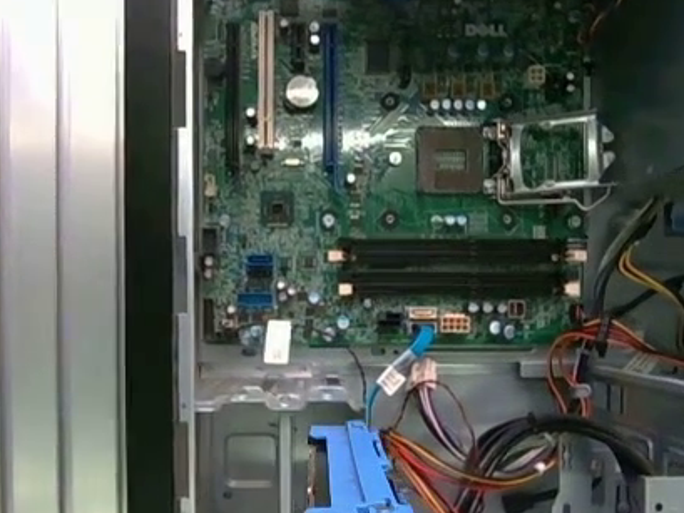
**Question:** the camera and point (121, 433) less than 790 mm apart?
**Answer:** Yes

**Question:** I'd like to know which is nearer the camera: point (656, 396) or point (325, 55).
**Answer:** Point (656, 396)

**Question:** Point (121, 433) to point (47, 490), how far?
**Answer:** 63 mm

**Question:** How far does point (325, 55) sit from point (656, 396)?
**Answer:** 278 mm

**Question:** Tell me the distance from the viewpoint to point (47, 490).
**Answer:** 422 mm

